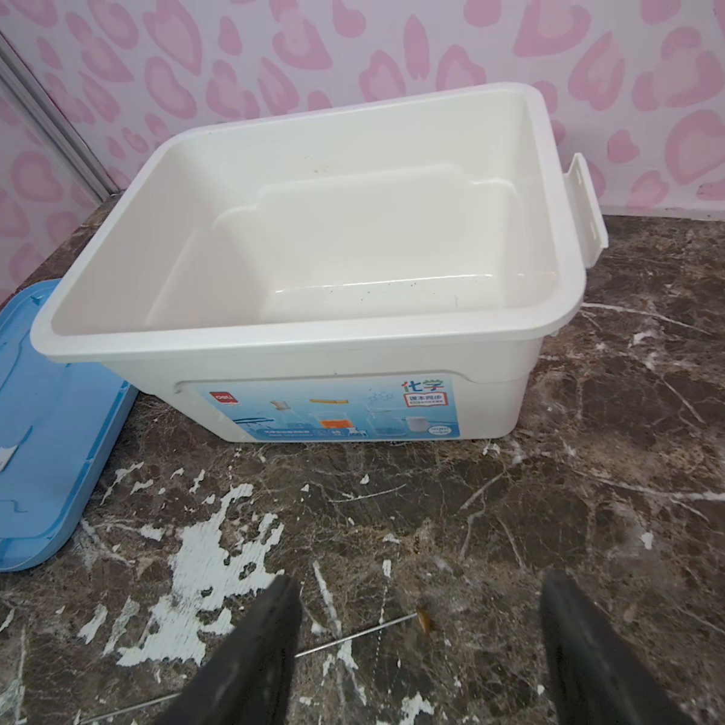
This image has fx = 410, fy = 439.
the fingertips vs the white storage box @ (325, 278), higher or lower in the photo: lower
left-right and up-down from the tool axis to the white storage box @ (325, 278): 96 mm left; 37 mm down
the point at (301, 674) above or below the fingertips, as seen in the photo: below
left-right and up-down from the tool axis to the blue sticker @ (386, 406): 19 mm left; 69 mm down
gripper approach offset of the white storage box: 385 mm
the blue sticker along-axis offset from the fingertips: 185 mm
